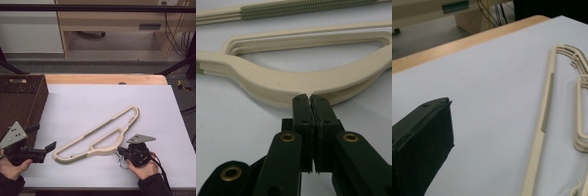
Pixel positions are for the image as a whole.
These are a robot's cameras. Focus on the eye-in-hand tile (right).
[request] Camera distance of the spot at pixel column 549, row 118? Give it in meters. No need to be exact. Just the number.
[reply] 0.31
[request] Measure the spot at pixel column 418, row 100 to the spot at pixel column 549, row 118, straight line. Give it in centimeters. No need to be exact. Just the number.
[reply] 22
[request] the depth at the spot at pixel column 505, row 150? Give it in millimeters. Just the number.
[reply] 277
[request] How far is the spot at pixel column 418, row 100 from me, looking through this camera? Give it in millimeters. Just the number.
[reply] 373
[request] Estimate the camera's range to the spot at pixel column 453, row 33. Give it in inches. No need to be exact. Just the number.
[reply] 79
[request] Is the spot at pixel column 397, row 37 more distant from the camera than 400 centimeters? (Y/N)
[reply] N
